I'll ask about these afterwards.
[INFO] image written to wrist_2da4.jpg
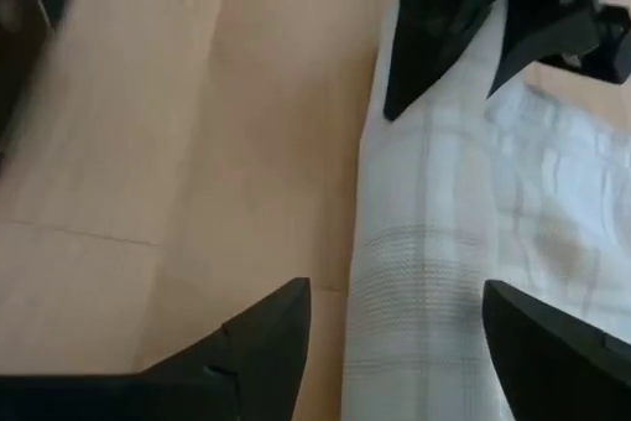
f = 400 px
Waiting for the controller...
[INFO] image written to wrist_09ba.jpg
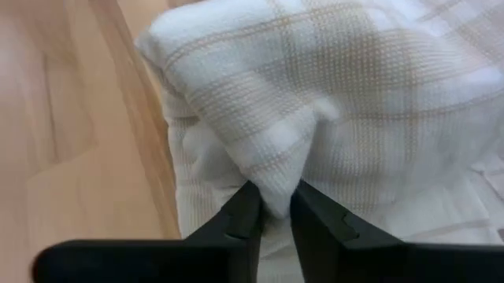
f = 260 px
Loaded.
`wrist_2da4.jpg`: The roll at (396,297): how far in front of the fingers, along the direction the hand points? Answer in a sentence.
The gripper's remaining advance to be level with the roll at (396,297) is 0.014 m.
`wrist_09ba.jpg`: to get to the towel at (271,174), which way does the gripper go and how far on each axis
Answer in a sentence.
In gripper coordinates, the offset from the fingertips to the towel at (271,174) is 0.004 m to the left, 0.013 m up and 0.014 m back.
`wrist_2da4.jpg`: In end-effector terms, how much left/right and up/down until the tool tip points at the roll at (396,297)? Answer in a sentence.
The end effector points straight at the roll at (396,297) after shifting 0.000 m to the left and 0.010 m down.
